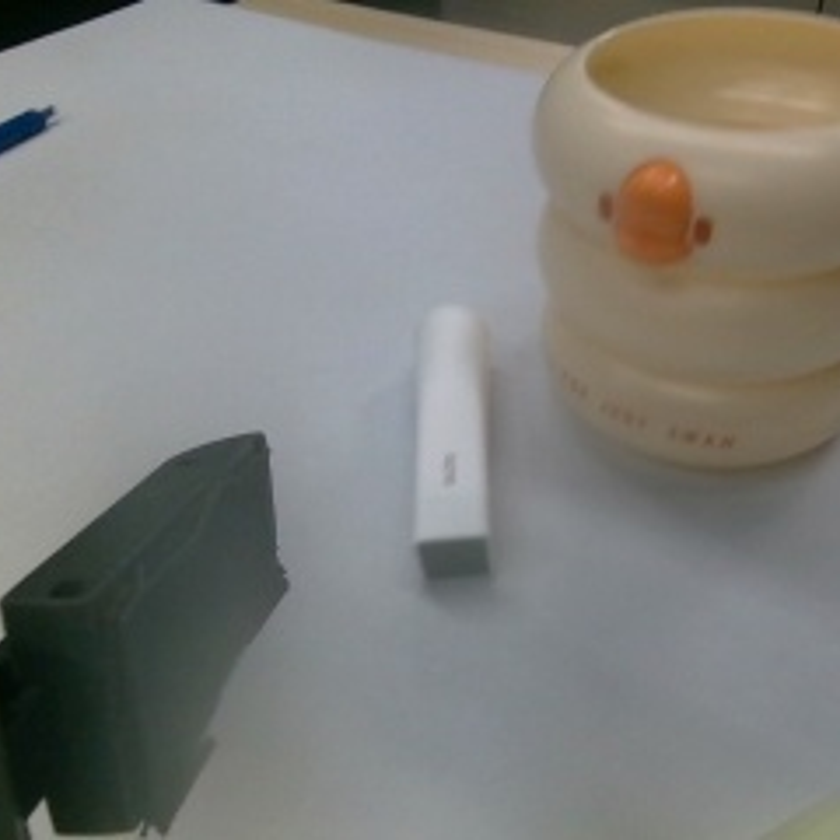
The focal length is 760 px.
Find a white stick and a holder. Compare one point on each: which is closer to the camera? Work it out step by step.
White stick: at (453, 439), depth ≈ 20.7 cm
Holder: at (736, 236), depth ≈ 16.1 cm
Compare the depths: 16.1 < 20.7
Closer: holder
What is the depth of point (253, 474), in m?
0.087
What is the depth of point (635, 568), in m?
0.198
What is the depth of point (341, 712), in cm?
17.5
